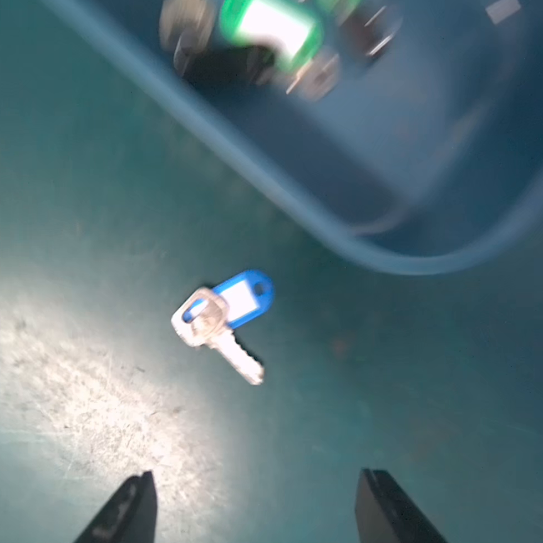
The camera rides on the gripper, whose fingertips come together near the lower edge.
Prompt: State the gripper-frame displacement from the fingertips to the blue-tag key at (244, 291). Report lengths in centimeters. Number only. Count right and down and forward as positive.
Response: -0.7, -0.3, 11.3

